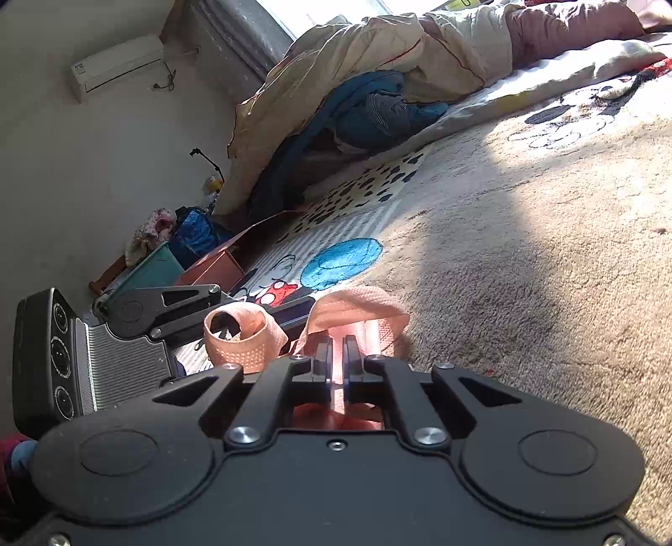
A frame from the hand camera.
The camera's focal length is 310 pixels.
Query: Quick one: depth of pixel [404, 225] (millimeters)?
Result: Its depth is about 287 mm.
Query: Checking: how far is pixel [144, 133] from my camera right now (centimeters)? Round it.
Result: I'd estimate 181 cm.
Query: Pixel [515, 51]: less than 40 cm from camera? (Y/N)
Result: N
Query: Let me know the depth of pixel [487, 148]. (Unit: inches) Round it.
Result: About 12 in from the camera.
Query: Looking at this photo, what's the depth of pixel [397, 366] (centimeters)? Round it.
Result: I'd estimate 9 cm.
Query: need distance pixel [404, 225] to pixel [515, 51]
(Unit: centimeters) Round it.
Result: ~74 cm
